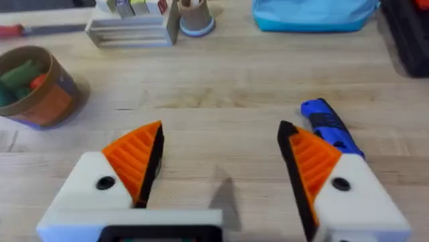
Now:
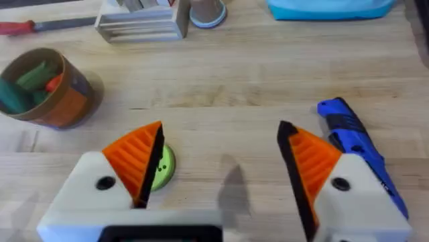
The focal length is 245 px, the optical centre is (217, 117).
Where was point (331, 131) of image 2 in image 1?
[314, 130]
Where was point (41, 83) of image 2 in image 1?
[25, 81]
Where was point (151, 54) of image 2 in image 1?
[140, 58]
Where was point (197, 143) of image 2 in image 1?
[184, 143]
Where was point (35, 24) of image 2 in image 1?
[24, 28]
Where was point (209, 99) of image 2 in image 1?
[196, 100]
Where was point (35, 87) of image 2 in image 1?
[19, 84]
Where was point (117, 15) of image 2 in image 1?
[109, 20]
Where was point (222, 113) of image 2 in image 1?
[210, 114]
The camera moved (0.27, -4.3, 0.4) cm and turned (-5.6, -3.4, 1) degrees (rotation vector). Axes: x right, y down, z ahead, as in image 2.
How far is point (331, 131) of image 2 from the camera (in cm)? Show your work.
Match in image 1: (314, 130)
Lens distortion: small
Without the rotation = (314, 130) rotated by (5.6, 3.4, -1) degrees = (331, 104)
Parallax in y = 104 - 131 = -27 px
Pixels from centre = 104 - 117 = -13 px
Depth = (focal length · move down - pixels from centre · move ahead) / parallax = (245 · (-4.3) - (-13) · 0.4) / (-27) = (-1053.5 - (-5.2)) / (-27) = -1048.3 / (-27) = 38.8 cm
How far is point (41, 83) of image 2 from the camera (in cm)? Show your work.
Match in image 1: (25, 81)
Lens distortion: small
Without the rotation = (25, 81) rotated by (5.6, 3.4, -1) degrees = (43, 61)
Parallax in y = 61 - 83 = -22 px
Pixels from centre = 61 - 117 = -56 px
Depth = (focal length · move down - pixels from centre · move ahead) / parallax = (245 · (-4.3) - (-56) · 0.4) / (-22) = (-1053.5 - (-22.4)) / (-22) = -1031.1 / (-22) = 46.9 cm
